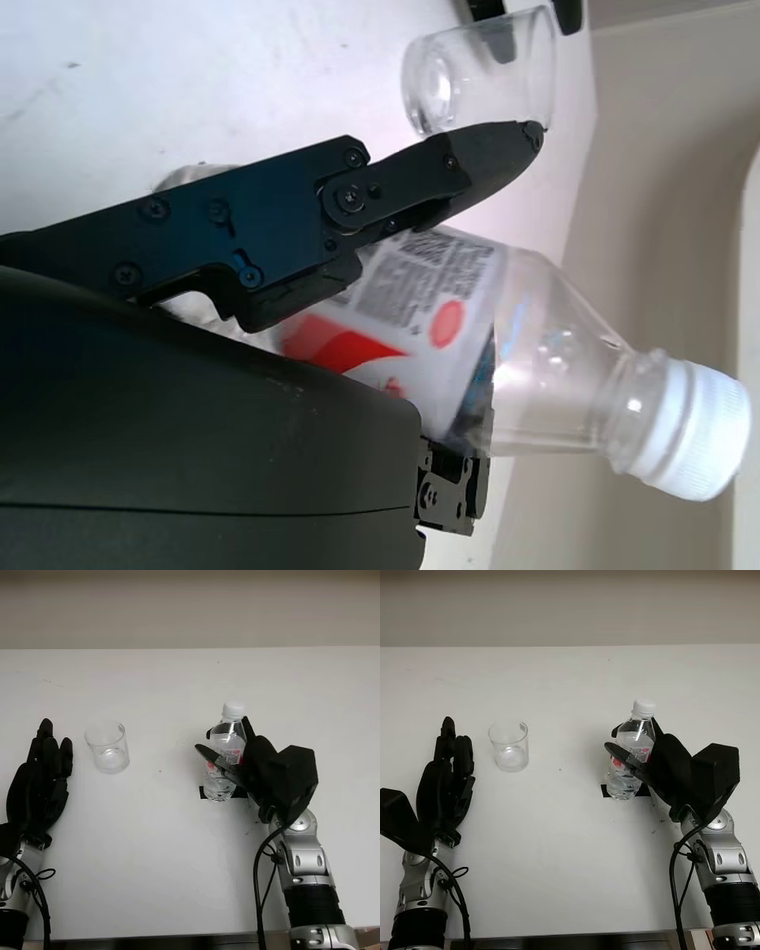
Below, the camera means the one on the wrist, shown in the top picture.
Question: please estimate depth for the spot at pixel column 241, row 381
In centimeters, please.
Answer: Depth: 6.2 cm.

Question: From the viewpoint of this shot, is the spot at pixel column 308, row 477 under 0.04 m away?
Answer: Nope.

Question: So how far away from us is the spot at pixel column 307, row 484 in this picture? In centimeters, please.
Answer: Approximately 7.0 cm.

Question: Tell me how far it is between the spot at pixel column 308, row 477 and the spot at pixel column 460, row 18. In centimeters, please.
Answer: 35.4 cm or so.

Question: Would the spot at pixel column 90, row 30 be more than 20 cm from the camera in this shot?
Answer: Nope.

